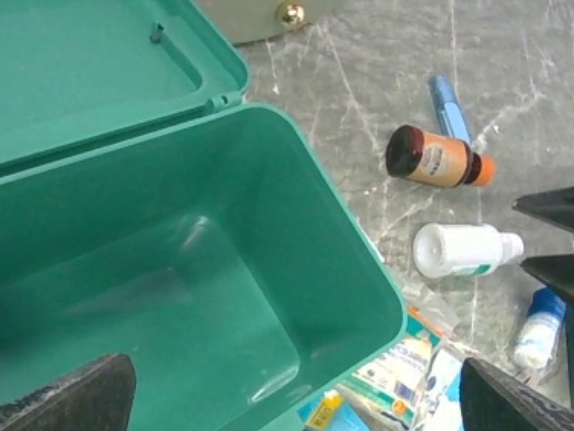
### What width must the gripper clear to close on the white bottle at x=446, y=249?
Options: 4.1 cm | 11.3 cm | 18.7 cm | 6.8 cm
4.1 cm

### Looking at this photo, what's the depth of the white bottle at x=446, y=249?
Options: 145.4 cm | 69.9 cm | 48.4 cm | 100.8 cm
48.4 cm

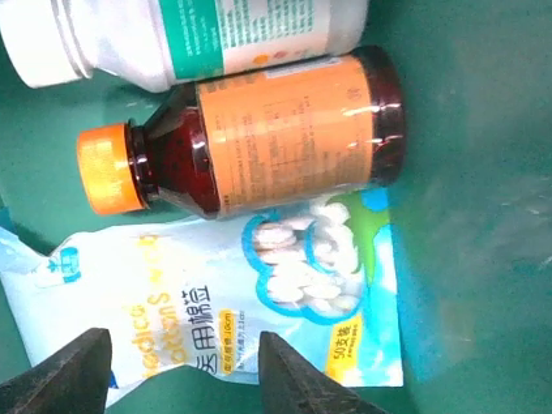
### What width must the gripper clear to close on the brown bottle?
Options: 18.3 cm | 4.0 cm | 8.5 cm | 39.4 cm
4.0 cm

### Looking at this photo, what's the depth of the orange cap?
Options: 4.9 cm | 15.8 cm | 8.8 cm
15.8 cm

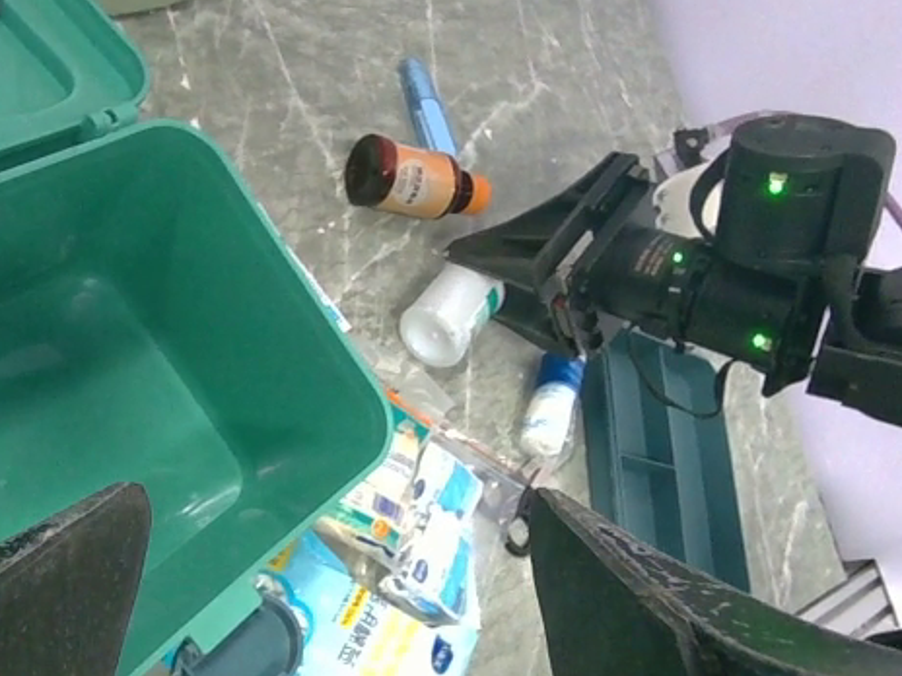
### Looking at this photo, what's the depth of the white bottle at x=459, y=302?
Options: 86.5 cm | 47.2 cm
47.2 cm

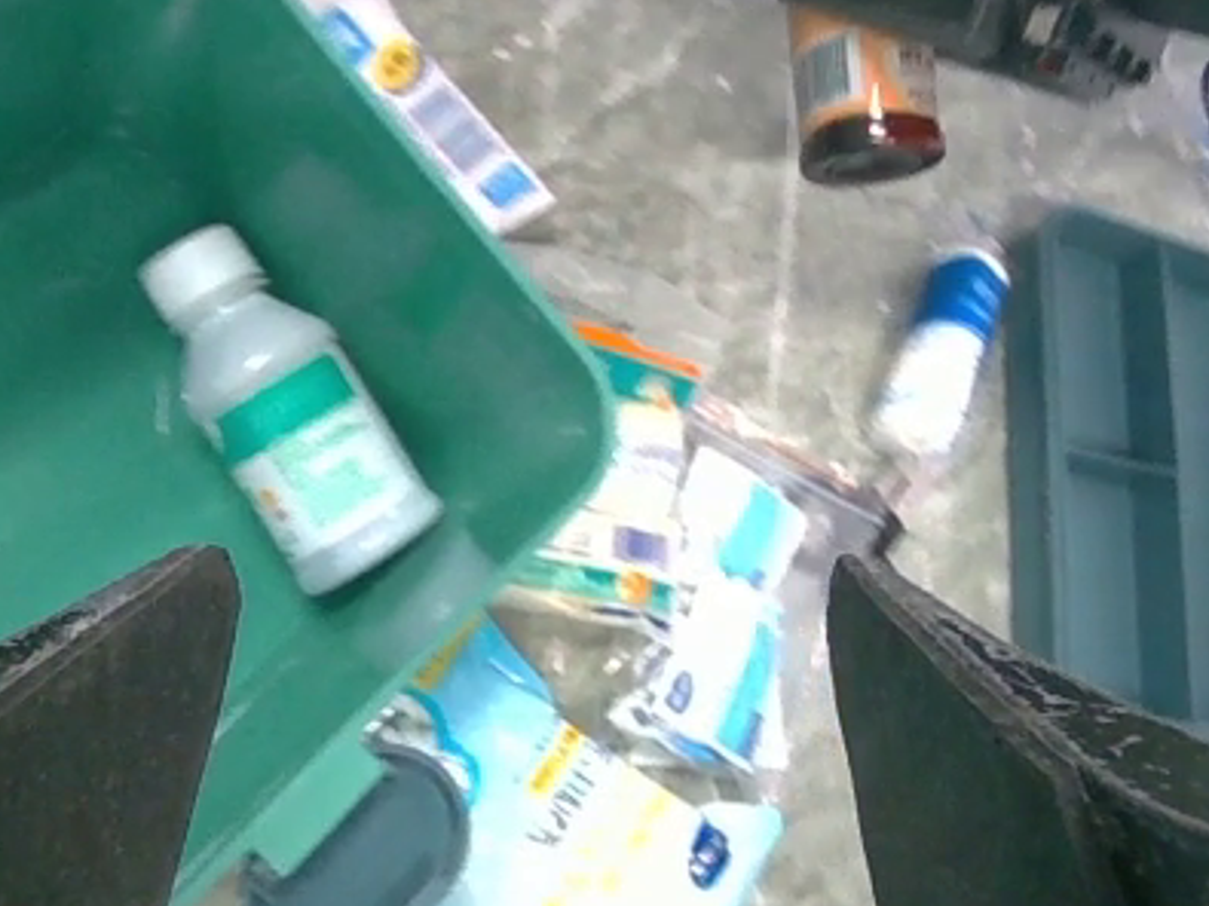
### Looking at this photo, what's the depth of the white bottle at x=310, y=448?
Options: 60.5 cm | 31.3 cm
31.3 cm

